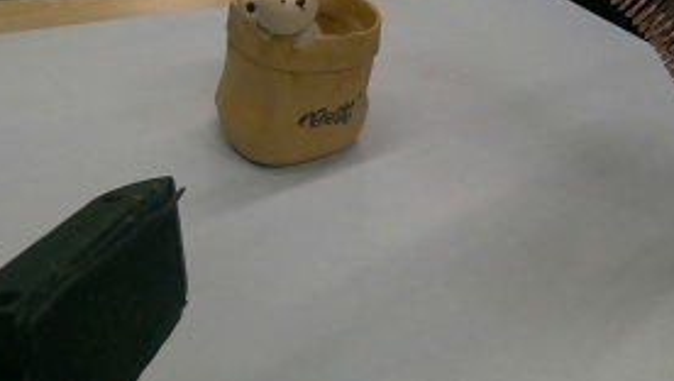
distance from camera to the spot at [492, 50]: 17.8 in
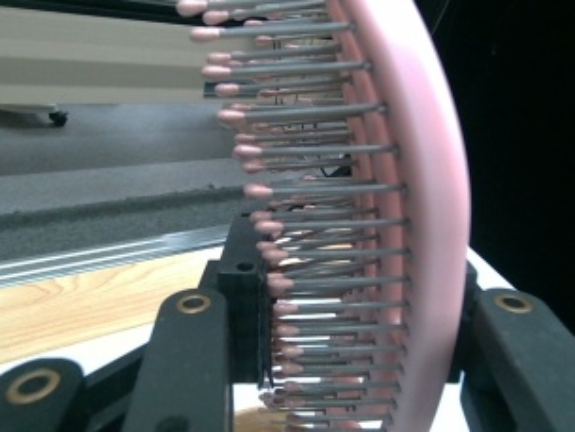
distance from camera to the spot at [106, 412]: 2.5 in
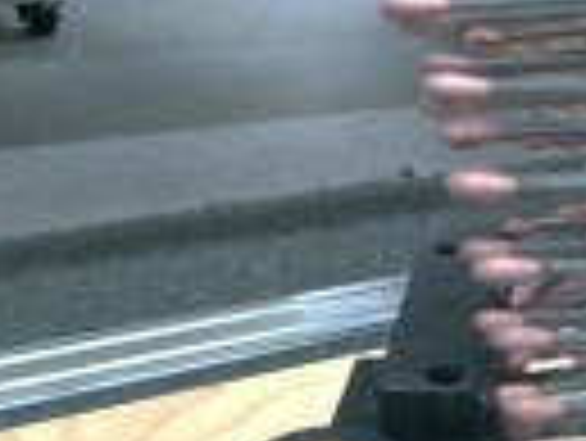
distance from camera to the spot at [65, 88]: 68.7 in
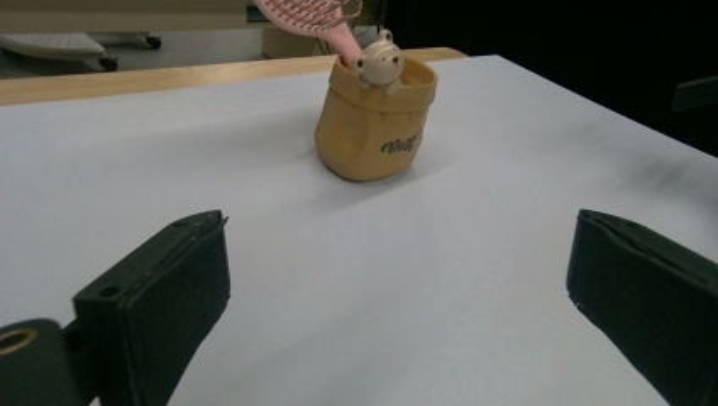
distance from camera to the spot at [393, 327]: 7.6 in
